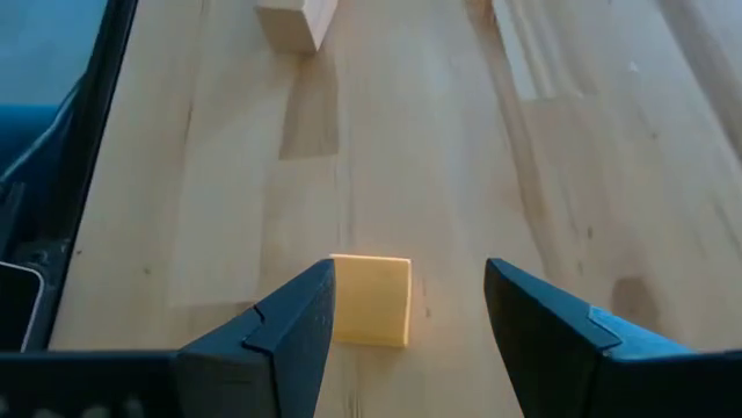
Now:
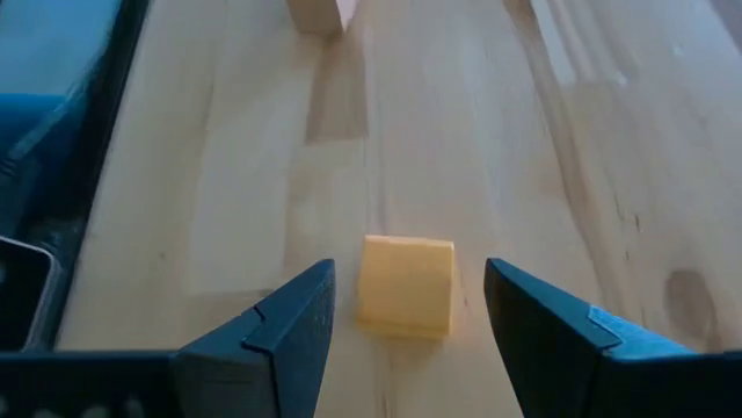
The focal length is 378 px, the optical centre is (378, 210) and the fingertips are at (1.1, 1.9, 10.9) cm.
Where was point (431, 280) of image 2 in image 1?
[390, 294]
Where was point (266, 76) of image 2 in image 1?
[242, 94]
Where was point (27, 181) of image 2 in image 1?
[13, 204]
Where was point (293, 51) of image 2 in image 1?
[268, 70]
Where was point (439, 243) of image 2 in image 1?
[398, 260]
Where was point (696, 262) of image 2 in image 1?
[642, 270]
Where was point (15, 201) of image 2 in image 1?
[3, 223]
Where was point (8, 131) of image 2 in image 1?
[7, 151]
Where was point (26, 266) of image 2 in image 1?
[14, 286]
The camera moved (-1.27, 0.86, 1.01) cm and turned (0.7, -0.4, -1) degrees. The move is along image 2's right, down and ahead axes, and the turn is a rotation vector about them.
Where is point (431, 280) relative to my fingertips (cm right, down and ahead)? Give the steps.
Match in image 1: (390, 294)
Lens distortion: small
Corrected for the turn = (390, 294) rotated by (-0.7, 0.4, 1) degrees = (391, 299)
Shift in x = 391 - 431 = -40 px
Pixels from centre = 391 - 378 = 13 px
Depth = (focal length * move right - pixels from centre * move ahead) / shift = (378 * (-1.27) - 13 * 1.01) / (-40) = (-480.06 - 13.13) / (-40) = -493.19 / (-40) = 12.3 cm
Right of the camera = (x - centre x) * depth / focal length = (431 - 378) * 12.3 / 378 = 1.7 cm
Down from the camera = (y - centre y) * depth / focal length = (280 - 210) * 12.3 / 378 = 2.3 cm
From the fingertips = (right, down, depth) - fingertips = (1.7, 2.3, 12.3) - (1.1, 1.9, 10.9) = (0.6, 0.4, 1.4) cm
Would the fingertips close on that exact spot? maybe
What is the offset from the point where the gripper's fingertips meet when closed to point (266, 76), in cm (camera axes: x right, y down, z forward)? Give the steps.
Match in image 1: (242, 94)
Lens distortion: small
Corrected for the turn = (242, 94) rotated by (-0.7, 0.4, 1) degrees = (247, 97)
Shift in y = 97 - 76 = 21 px
Pixels from centre = 97 - 210 = -113 px
Depth = (focal length * move down - pixels from centre * move ahead) / shift = (378 * 0.86 - (-113) * 1.01) / 21 = (325.08 - (-114.13)) / 21 = 439.21 / 21 = 20.9 cm
Right of the camera = (x - centre x) * depth / focal length = (266 - 378) * 20.9 / 378 = -6.2 cm
Down from the camera = (y - centre y) * depth / focal length = (76 - 210) * 20.9 / 378 = -7.4 cm
From the fingertips = (right, down, depth) - fingertips = (-6.2, -7.4, 20.9) - (1.1, 1.9, 10.9) = (-7.3, -9.3, 10.0) cm
Would the fingertips close on that exact spot? no
